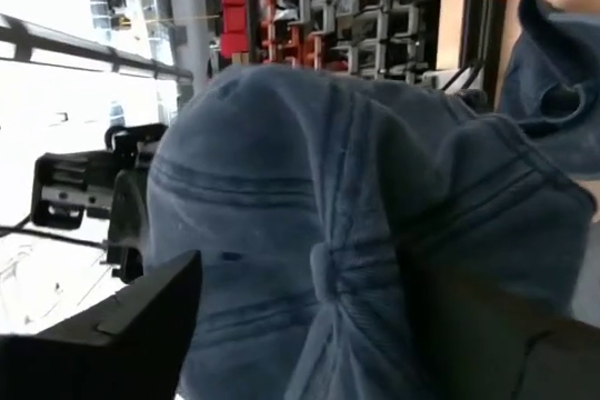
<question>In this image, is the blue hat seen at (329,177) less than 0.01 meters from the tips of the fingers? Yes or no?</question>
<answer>No</answer>
